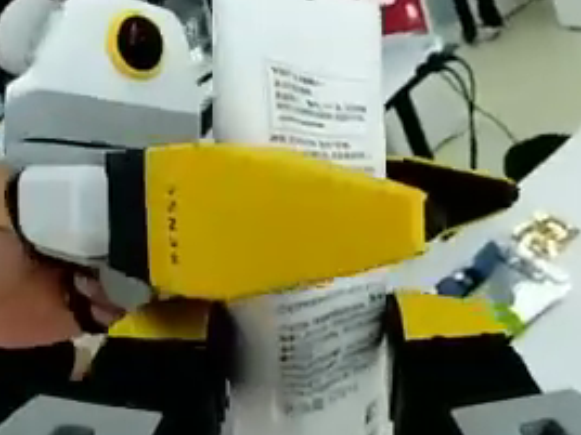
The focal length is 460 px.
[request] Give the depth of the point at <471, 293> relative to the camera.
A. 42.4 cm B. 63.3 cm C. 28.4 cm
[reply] A
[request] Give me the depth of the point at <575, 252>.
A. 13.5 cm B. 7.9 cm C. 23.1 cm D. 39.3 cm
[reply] D
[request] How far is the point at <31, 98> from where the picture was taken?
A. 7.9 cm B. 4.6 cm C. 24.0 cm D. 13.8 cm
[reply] D
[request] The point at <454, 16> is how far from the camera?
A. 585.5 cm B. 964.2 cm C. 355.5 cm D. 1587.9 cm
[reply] C
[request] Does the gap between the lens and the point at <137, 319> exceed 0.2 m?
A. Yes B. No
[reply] B
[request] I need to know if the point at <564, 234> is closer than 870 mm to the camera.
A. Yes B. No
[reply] A
